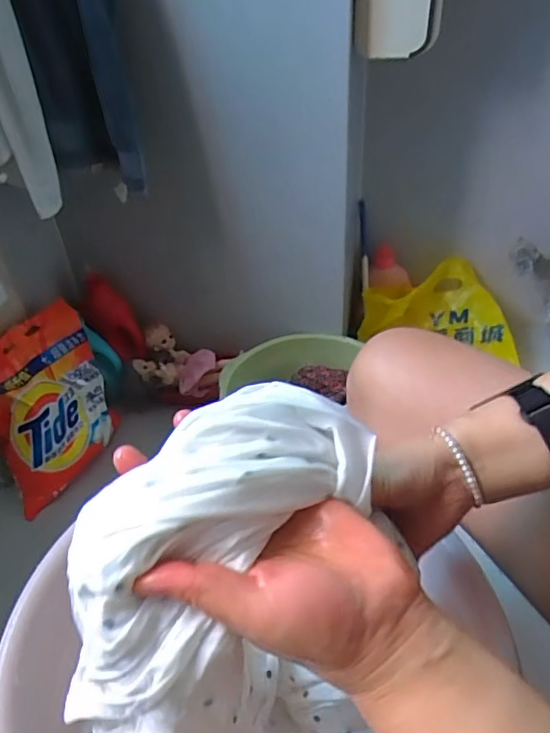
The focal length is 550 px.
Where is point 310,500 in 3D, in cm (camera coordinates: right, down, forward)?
(1.8, 6.8, 28.2)

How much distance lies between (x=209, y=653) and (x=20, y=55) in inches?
31.05

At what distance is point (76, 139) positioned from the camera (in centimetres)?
83.9

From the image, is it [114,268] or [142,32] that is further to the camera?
[114,268]

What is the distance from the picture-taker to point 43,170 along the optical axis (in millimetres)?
829

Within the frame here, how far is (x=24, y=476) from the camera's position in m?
1.006

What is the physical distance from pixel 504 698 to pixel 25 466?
37.03 inches

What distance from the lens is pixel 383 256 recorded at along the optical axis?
1305 millimetres

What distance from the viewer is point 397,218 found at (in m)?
1.250

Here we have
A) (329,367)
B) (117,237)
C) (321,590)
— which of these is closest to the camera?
(321,590)

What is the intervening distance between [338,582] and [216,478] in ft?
0.239

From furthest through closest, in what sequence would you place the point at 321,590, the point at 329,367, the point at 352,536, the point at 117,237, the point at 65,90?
the point at 329,367, the point at 117,237, the point at 65,90, the point at 352,536, the point at 321,590

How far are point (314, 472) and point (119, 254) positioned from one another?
88.5cm

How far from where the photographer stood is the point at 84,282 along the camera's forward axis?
1.094 m

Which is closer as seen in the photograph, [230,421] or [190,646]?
[190,646]

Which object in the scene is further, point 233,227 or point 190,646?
point 233,227

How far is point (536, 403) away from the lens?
409 millimetres

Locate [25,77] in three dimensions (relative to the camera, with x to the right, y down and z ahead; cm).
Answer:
(-34.6, -40.1, 74.1)

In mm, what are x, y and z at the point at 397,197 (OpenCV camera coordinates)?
(263, -366, 1217)

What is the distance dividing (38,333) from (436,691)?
3.191ft

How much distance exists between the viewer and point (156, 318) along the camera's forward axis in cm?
122.2

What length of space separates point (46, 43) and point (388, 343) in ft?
2.003

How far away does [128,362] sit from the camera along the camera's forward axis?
3.884ft
